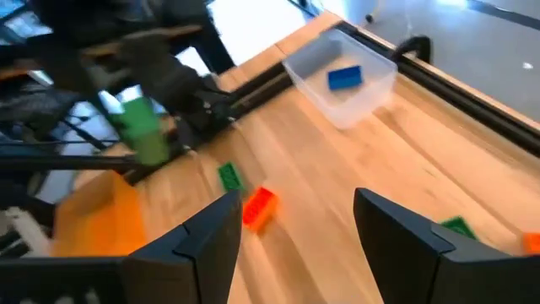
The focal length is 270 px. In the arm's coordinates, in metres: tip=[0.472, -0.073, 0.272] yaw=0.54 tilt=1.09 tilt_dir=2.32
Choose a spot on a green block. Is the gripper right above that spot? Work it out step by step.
Green block: at (458, 224)
Spot straight below the gripper: below the image
Gap right in the image ~ 0.115 m
Gap up in the image ~ 0.080 m
Image right, in the arm's axes = (cos(yaw), sin(yaw)) = (cos(0.54), sin(0.54)) = (0.858, 0.514)
Image up, in the arm's axes = (-sin(yaw), cos(yaw)) = (-0.514, 0.858)
Move = gap right * image right + gap up * image up = 0.115 * (0.858, 0.514) + 0.080 * (-0.514, 0.858) = (0.058, 0.128) m
New position = tip + move = (0.472, -0.073) + (0.058, 0.128) = (0.530, 0.055) m
Distance to move = sqrt(0.058**2 + 0.128**2) = 0.141 m
Lined up (within 0.02 m)? 0.141 >= 0.02, so no
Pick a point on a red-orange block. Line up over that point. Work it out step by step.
Red-orange block: at (259, 207)
Spot straight below the gripper: below the image
Gap right in the image ~ -0.132 m
Gap up in the image ~ 0.144 m
Image right, in the arm's axes = (cos(yaw), sin(yaw)) = (cos(0.54), sin(0.54)) = (0.858, 0.514)
Image up, in the arm's axes = (-sin(yaw), cos(yaw)) = (-0.514, 0.858)
Move = gap right * image right + gap up * image up = -0.132 * (0.858, 0.514) + 0.144 * (-0.514, 0.858) = (-0.187, 0.056) m
New position = tip + move = (0.472, -0.073) + (-0.187, 0.056) = (0.285, -0.017) m
Distance to move = sqrt((-0.187)**2 + 0.056**2) = 0.195 m
Lined up before the move (within 0.02 m)? 0.195 >= 0.02, so no
